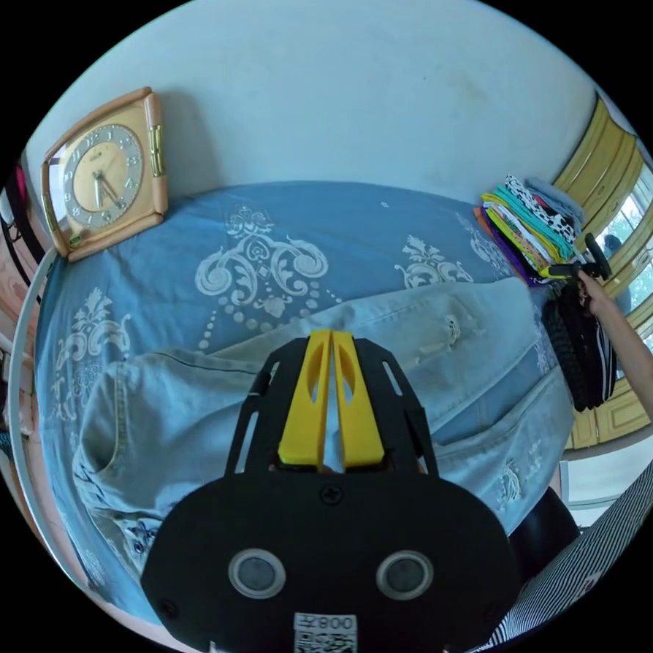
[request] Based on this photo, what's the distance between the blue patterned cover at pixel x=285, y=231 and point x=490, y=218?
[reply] 89.8 cm
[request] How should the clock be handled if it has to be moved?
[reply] Hold it firmly by its wooden frame and keep it upright, taking care not to knock its face.
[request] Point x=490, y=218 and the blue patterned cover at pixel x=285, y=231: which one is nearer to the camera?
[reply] the blue patterned cover at pixel x=285, y=231
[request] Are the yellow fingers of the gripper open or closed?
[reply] The gripper's yellow fingers are closed.
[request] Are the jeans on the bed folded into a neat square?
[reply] No, they're spread out.
